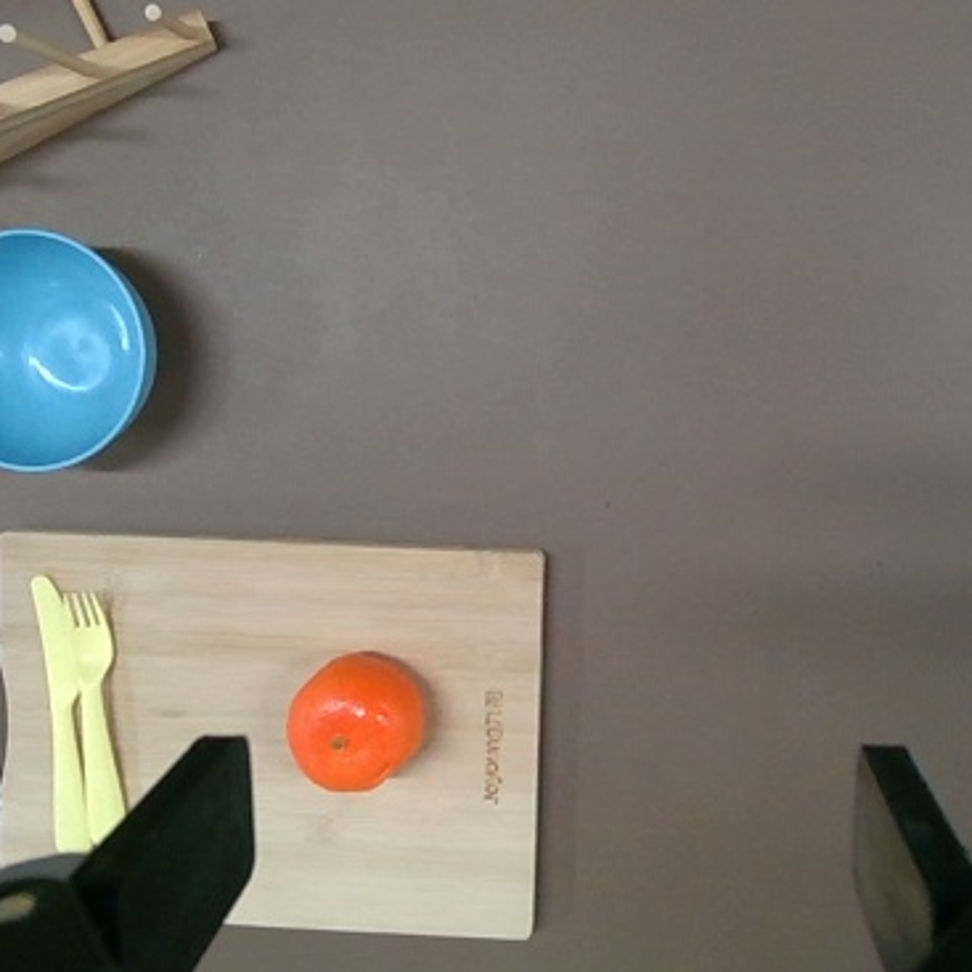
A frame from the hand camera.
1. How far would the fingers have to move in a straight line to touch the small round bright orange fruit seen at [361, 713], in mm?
Around 428 millimetres
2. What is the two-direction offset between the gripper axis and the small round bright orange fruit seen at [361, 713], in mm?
Left: 132 millimetres and down: 136 millimetres
